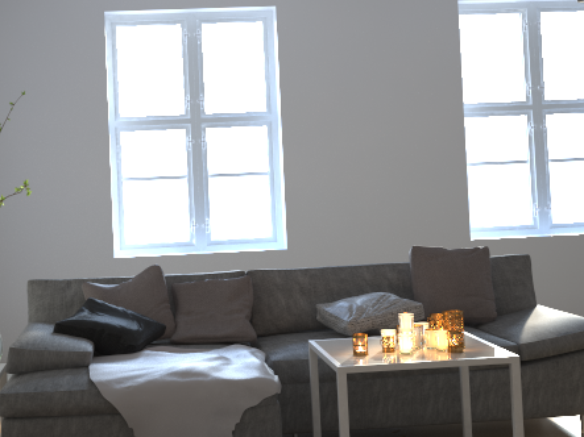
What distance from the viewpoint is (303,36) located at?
8180 mm

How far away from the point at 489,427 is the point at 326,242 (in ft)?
9.51

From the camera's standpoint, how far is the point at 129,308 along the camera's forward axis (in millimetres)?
5614

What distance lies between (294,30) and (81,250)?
214 cm

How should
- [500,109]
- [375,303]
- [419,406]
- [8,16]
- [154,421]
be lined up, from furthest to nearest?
[500,109]
[8,16]
[375,303]
[419,406]
[154,421]

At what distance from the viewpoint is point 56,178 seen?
7973 millimetres

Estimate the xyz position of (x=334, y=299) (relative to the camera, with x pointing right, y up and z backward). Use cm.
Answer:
(21, -40, -590)

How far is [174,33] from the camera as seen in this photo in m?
8.30

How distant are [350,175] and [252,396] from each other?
383 centimetres

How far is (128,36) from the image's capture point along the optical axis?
826 cm

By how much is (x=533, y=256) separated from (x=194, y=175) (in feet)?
8.12

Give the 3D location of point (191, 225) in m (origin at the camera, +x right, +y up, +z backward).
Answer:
(-0.71, -0.05, -8.31)

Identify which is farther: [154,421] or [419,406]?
[419,406]

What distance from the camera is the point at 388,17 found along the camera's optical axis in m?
8.26

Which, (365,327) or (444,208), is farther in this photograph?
(444,208)

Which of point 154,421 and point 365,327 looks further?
point 365,327

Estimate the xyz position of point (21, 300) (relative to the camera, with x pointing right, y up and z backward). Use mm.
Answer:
(-1846, -561, -7973)

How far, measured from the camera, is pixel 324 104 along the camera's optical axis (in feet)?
27.0

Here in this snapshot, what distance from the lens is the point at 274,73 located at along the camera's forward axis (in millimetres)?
8364

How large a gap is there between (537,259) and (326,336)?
3.26 meters

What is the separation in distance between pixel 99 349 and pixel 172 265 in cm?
294

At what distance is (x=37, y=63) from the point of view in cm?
793

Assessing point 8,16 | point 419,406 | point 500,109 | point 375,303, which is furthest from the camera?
point 500,109
